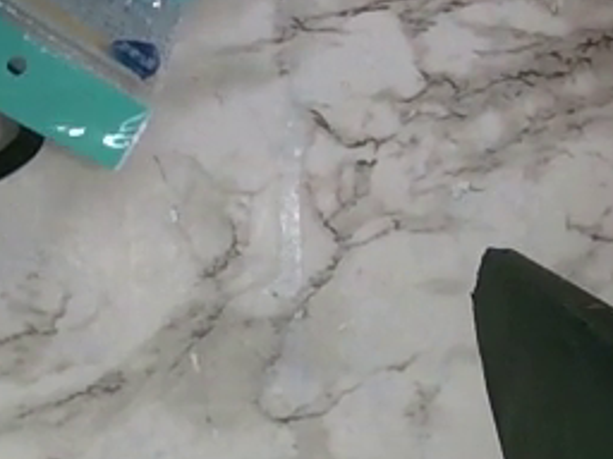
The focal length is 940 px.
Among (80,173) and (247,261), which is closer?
(80,173)

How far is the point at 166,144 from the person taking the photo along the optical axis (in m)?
0.261

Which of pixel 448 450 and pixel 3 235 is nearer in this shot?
pixel 3 235

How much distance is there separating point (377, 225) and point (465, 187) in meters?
0.035

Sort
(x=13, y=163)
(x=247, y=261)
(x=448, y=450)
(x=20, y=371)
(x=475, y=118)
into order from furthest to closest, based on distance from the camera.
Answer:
(x=448, y=450)
(x=475, y=118)
(x=247, y=261)
(x=20, y=371)
(x=13, y=163)

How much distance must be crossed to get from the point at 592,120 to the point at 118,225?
0.171 meters

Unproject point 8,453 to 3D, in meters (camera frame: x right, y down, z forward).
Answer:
(-0.084, 0.063, 0.263)

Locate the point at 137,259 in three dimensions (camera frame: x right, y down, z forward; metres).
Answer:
(-0.048, 0.008, 0.266)

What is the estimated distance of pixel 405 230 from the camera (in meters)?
0.306

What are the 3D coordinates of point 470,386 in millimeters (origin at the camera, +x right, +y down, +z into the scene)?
(56, 54, 336)

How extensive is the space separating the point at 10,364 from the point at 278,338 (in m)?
0.082

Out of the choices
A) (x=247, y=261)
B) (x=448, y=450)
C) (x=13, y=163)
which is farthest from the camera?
(x=448, y=450)

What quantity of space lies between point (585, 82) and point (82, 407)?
0.646ft

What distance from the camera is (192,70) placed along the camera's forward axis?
0.259 m

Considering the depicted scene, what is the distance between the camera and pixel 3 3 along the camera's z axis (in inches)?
8.41

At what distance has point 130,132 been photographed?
0.246 m

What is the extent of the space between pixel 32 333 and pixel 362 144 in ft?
0.371

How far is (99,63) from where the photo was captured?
0.233 metres

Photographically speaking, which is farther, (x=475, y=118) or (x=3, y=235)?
(x=475, y=118)

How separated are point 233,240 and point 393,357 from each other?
74 millimetres

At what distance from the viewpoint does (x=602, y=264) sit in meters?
0.349

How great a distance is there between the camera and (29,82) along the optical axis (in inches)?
8.84

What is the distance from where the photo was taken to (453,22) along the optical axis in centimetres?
29.4
